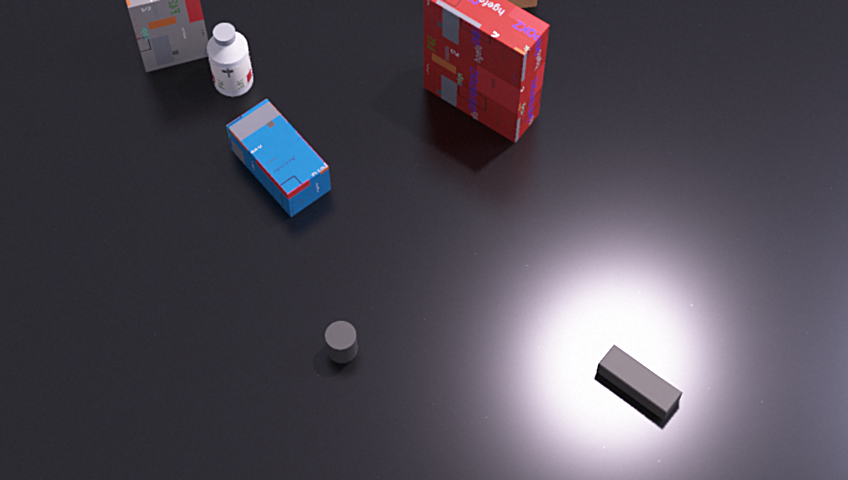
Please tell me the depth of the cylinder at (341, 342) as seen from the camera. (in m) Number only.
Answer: 1.98
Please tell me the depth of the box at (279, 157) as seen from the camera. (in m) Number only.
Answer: 2.09
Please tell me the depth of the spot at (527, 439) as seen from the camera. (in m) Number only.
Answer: 1.97
